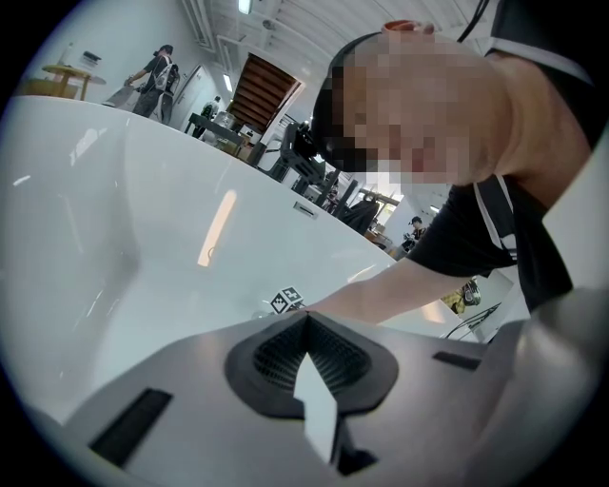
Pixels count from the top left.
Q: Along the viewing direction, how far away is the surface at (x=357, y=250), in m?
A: Approximately 0.622 m.
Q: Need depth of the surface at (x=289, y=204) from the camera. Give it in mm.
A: It's 462 mm away.
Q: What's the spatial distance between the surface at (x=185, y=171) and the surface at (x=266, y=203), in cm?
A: 27.1 cm or so.
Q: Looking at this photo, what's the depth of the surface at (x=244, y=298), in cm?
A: Estimated at 48.3 cm.
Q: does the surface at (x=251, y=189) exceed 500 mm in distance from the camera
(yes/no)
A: no
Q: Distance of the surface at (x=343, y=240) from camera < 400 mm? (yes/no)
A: no
